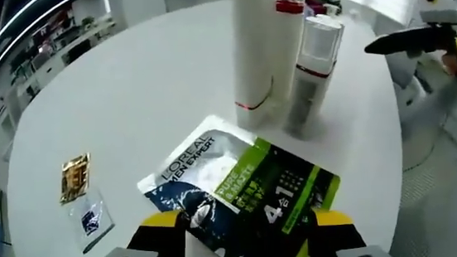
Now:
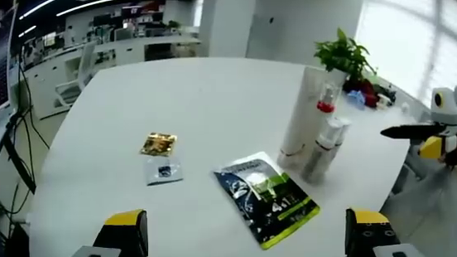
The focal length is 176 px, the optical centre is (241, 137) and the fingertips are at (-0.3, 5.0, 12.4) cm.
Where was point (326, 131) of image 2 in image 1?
[312, 42]
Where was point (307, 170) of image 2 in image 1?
[295, 120]
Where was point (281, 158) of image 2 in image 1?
[244, 117]
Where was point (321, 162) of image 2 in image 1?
[317, 100]
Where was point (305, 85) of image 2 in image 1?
out of view
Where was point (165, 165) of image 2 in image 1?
[86, 210]
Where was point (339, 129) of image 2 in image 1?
[338, 33]
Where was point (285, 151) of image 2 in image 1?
[244, 102]
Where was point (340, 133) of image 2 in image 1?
[339, 39]
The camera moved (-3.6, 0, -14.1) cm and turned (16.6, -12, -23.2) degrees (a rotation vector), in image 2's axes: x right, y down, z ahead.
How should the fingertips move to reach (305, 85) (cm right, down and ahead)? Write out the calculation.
Same point in image 1: out of view, so can't triangulate
Depth by eye ~ 22.9 cm
Right of the camera ~ 8.9 cm
Down from the camera ~ -7.2 cm
From the fingertips = (right, down, depth) - fingertips = (8.9, -7.2, 22.9) - (-0.3, 5.0, 12.4) = (9.2, -12.2, 10.5) cm
Is that point where the fingertips would close? no
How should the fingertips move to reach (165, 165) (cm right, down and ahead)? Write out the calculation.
Same point in image 1: (86, 210)
Lens distortion: too large to triangulate
Depth by eye ~ 28.1 cm
Right of the camera ~ -13.2 cm
Down from the camera ~ 4.8 cm
From the fingertips = (right, down, depth) - fingertips = (-13.2, 4.8, 28.1) - (-0.3, 5.0, 12.4) = (-12.9, -0.2, 15.7) cm
Is that point where the fingertips would close? no
